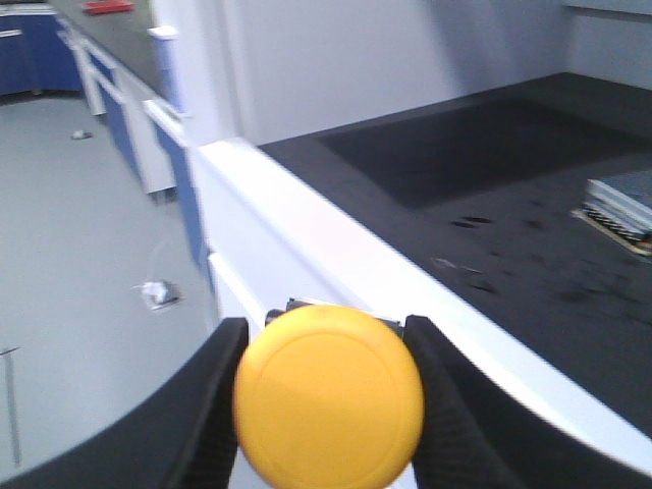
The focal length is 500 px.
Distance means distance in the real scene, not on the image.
1. Next, the distance between point (622,372) and point (279,261).
36.8 cm
2. What's the camera-distance offset of point (124,285) beyond point (145,413)?
191.0 cm
3. Need to know the nearer one: point (304,15) or point (629,188).
Point (629,188)
4. Which is nearer to us in this shot, point (279,261) or point (622,372)?
Point (622,372)
5. Compute the depth of point (648,267) in camera coordinates.
45.9 cm
